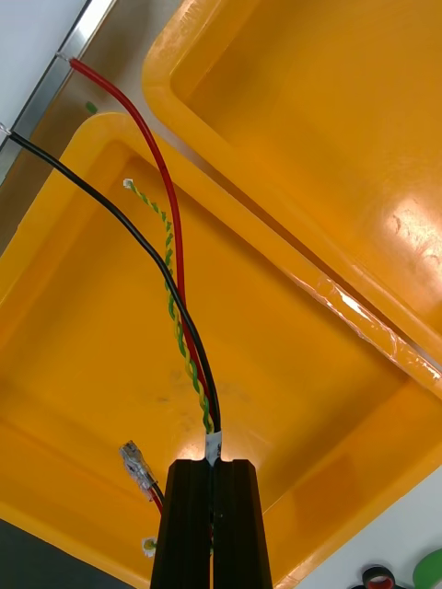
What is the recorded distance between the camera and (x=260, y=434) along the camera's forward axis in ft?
1.117

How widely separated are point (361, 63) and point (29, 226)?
24.4 centimetres

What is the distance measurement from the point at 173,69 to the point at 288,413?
28.5cm

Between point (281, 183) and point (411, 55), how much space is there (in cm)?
11.9

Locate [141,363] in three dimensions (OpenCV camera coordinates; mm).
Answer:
(-62, 60, 315)

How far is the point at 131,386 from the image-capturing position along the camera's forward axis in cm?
32.2

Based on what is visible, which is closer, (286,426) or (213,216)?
(213,216)

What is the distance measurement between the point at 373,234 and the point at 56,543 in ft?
1.175

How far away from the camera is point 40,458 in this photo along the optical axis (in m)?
0.331

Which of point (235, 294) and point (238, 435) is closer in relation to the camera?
point (235, 294)

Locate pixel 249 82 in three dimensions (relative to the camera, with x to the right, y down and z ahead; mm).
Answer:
(25, -146, 249)

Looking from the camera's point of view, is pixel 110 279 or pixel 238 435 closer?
pixel 110 279

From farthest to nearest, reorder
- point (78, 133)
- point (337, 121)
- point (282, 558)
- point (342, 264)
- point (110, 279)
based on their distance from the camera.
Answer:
point (282, 558) → point (110, 279) → point (337, 121) → point (342, 264) → point (78, 133)

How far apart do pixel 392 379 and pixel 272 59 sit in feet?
0.908

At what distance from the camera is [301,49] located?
0.797ft

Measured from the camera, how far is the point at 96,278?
291mm

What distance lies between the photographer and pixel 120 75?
24.7 cm

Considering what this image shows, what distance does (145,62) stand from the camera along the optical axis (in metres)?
0.188

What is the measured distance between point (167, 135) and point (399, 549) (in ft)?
1.583

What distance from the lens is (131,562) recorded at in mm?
315

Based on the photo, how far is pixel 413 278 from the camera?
295 millimetres

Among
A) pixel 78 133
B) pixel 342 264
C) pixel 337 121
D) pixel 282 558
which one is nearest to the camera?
pixel 78 133

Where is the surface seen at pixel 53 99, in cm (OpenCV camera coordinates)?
(-11.0, -13.4, 24.7)
